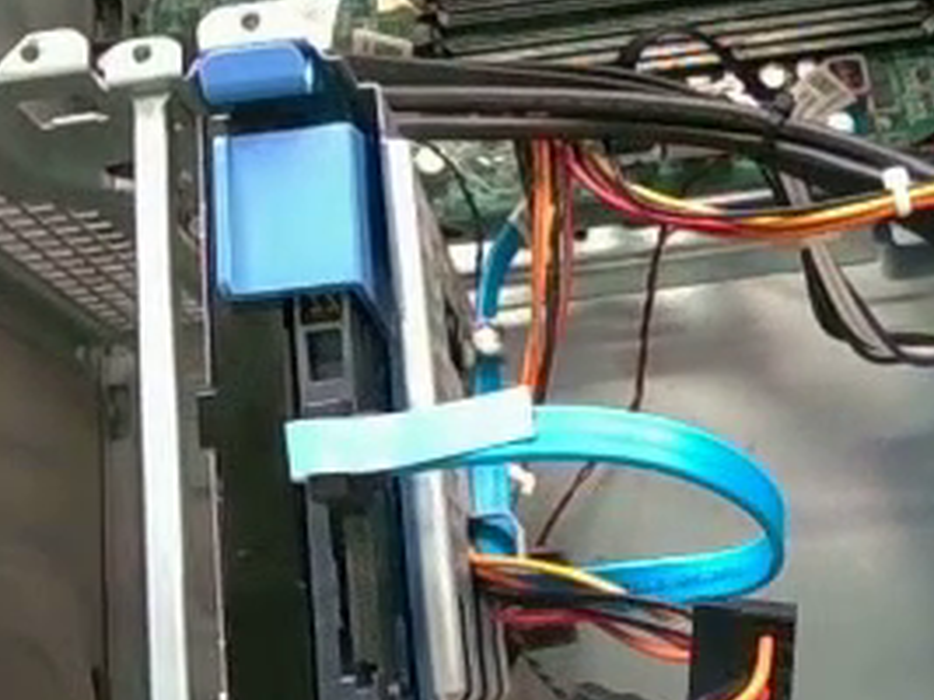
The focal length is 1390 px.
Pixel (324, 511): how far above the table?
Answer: roughly 15.6 centimetres
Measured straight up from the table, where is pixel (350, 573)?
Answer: roughly 15.3 centimetres
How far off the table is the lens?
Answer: roughly 35.8 centimetres
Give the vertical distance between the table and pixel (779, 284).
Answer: roughly 0.0 centimetres
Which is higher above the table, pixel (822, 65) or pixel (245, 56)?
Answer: pixel (245, 56)
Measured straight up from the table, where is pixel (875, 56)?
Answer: roughly 1.5 centimetres
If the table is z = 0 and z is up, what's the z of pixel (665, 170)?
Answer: roughly 1.7 centimetres
